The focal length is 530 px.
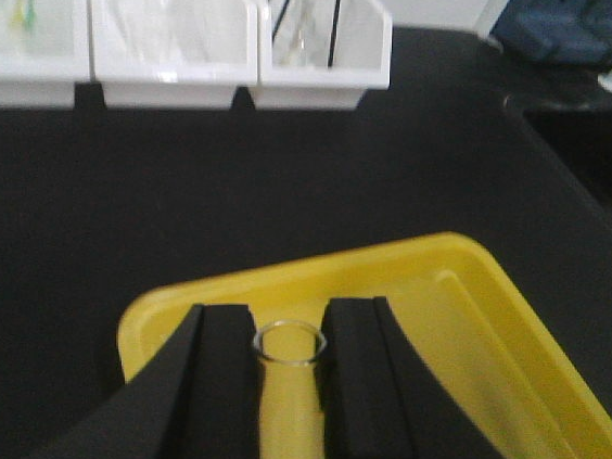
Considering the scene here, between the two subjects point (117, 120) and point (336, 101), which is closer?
point (117, 120)

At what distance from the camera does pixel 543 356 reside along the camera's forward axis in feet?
1.476

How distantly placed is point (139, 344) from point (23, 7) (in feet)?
1.296

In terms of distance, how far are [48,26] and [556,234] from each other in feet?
1.912

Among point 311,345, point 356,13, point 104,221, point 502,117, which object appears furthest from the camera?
point 502,117

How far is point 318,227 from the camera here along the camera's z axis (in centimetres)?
50.5

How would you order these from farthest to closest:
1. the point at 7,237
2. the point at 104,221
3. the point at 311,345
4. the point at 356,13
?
the point at 356,13, the point at 104,221, the point at 7,237, the point at 311,345

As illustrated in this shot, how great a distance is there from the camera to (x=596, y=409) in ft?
1.388

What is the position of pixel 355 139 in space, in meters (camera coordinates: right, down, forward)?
(0.057, -0.104, 0.612)

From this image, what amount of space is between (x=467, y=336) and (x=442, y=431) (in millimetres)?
418

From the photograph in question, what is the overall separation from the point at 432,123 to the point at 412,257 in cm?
26.5

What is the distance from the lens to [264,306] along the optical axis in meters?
0.417

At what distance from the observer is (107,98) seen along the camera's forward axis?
0.521 meters

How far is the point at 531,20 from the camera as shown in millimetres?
864

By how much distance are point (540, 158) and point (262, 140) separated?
1.212ft

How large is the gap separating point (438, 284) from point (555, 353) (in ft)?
0.350

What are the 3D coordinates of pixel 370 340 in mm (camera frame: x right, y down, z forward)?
(12, 21, 105)

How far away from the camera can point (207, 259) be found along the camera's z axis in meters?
0.445

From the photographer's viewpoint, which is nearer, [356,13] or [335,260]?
[335,260]

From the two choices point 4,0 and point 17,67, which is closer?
point 17,67

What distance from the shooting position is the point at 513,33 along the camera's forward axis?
2.837 feet

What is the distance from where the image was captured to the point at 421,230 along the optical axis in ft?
1.785

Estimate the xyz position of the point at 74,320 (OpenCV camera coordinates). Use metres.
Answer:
(-0.165, 0.065, 0.381)
